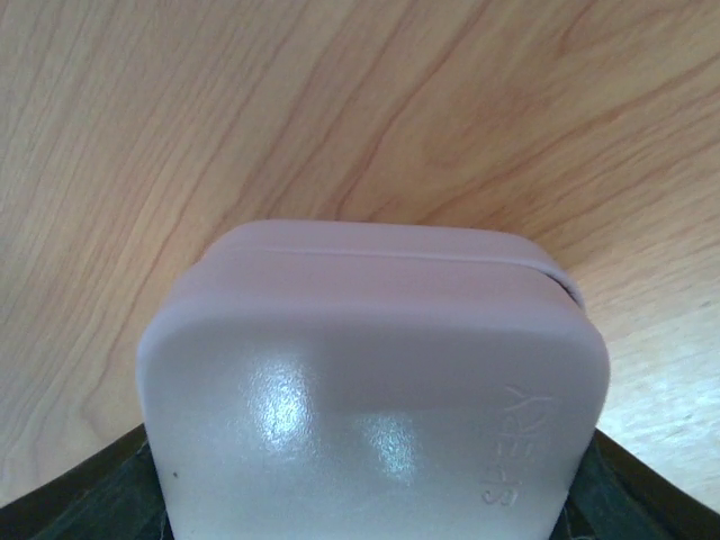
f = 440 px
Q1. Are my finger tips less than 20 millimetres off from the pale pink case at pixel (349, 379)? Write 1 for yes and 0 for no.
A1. 0

